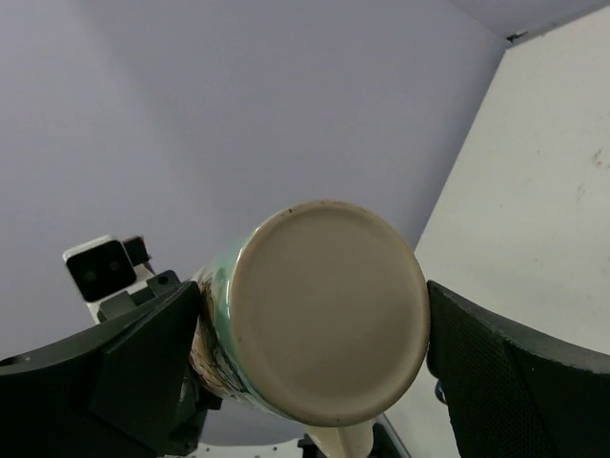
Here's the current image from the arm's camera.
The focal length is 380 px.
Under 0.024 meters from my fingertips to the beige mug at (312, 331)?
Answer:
No.
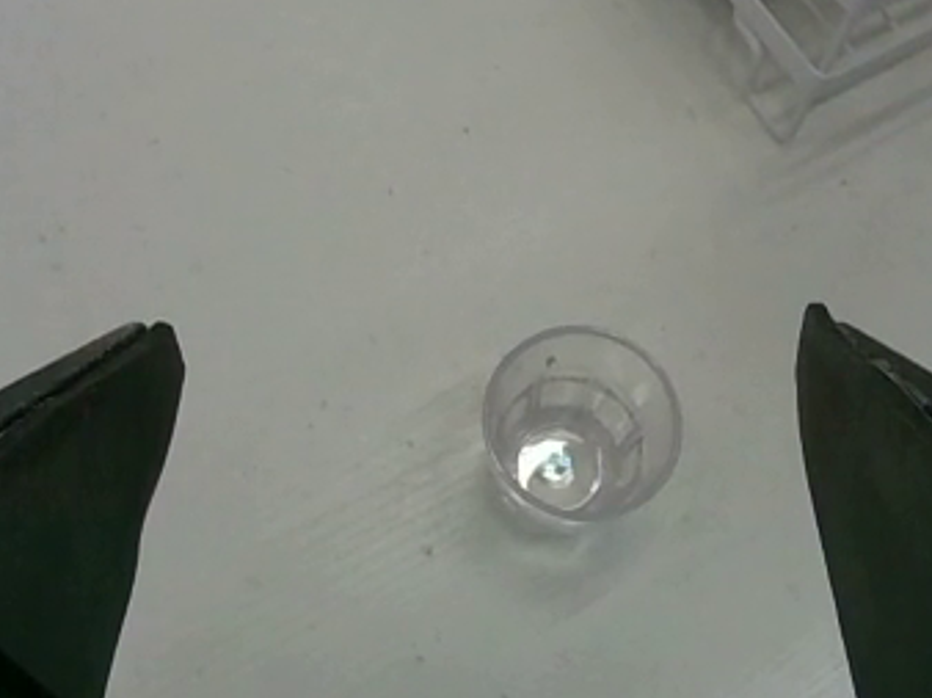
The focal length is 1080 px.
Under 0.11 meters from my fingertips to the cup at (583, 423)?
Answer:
No.
